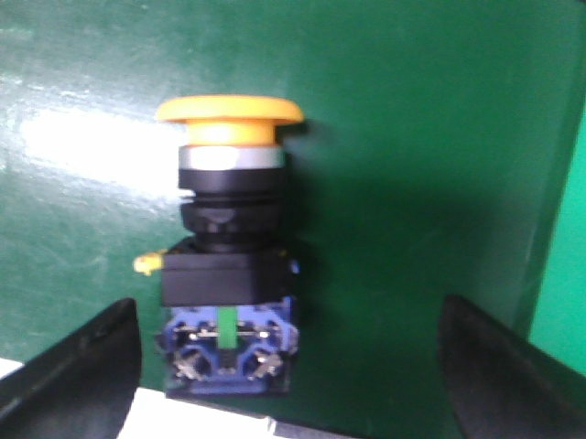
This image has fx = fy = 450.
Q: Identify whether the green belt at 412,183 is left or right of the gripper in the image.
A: right
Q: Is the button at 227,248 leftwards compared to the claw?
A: yep
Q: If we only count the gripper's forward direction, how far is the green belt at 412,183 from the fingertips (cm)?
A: 4.1 centimeters
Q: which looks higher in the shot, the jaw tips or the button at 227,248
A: the button at 227,248
